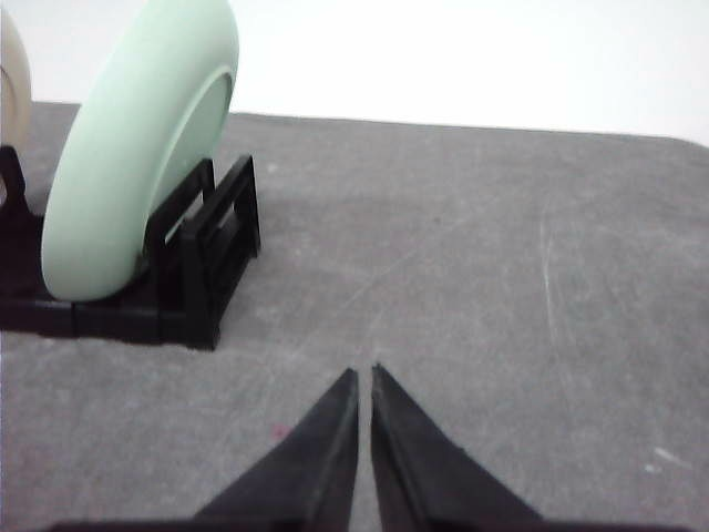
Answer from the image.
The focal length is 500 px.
Can you tell how far the green plate near [133, 144] is from the camera? Answer in cm. A rough figure will do. Just the number. 22
Say the depth of the white plate near [10, 79]. Answer in cm. A rough figure will do. Just the number. 33
Is the surface at [655, 486] at a shallower depth than the surface at [670, 53]? Yes.
